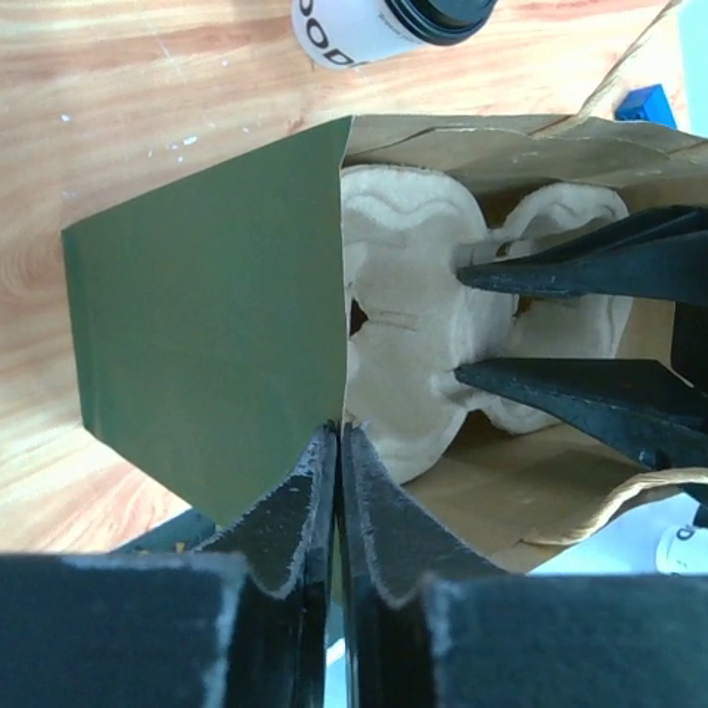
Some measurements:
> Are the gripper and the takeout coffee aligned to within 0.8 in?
No.
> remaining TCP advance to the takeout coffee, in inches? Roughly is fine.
12
